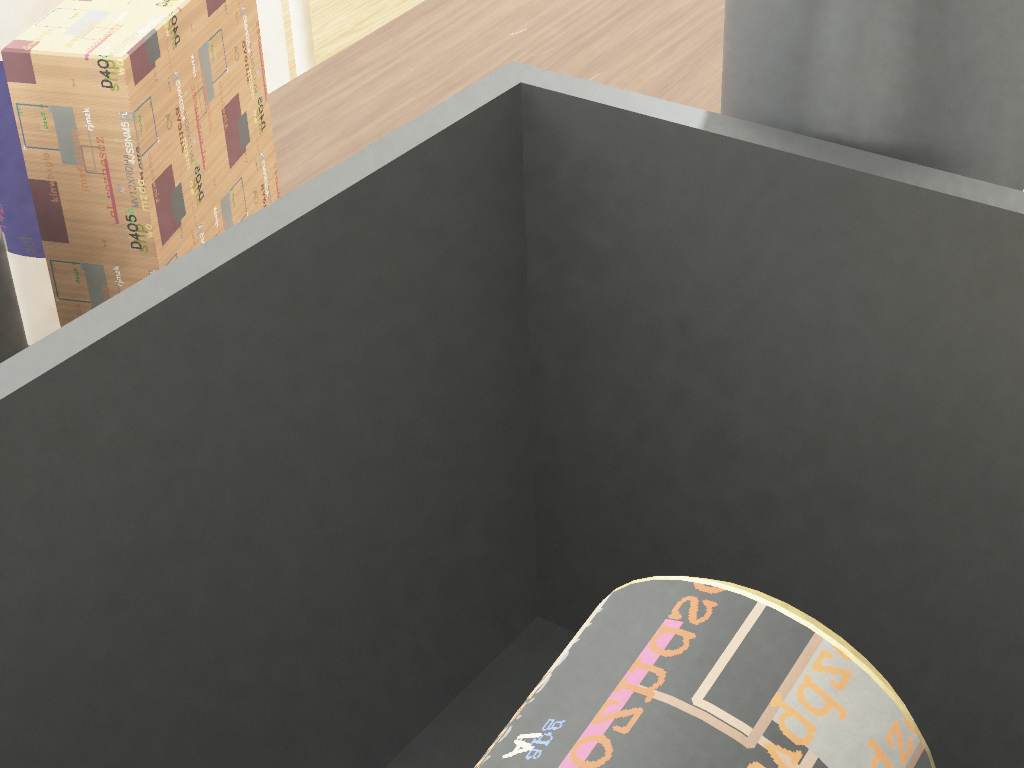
**Question:** Compute the depth of the spot at (292, 666) in camera coordinates. Report lengths in inches. Round it.
**Answer:** Around 15 in.

**Question:** Can you measure the spot at (598, 444) to the spot at (793, 754), in inches? Round it.
**Answer:** It's about 8 in.

**Question:** How far does the spot at (793, 754) lie from the point of view of this shot, in inches? Round it.
**Answer:** It's roughly 10 in from the lens.

**Question:** How far are the spot at (120, 147) and the spot at (118, 668) from each other, in inches? Round it.
**Answer:** About 7 in.

**Question:** Is the spot at (120, 147) further back in the scene than the spot at (34, 712)? Write 1 for yes and 0 for no.
**Answer:** 1

**Question:** Which of these two is further from the camera: the spot at (903, 684), the spot at (118, 668)?
**Answer:** The farther one is the spot at (903, 684).

**Question:** Estimate the camera's range to the spot at (598, 444). Report lengths in inches. Round it.
**Answer:** Its depth is about 17 in.

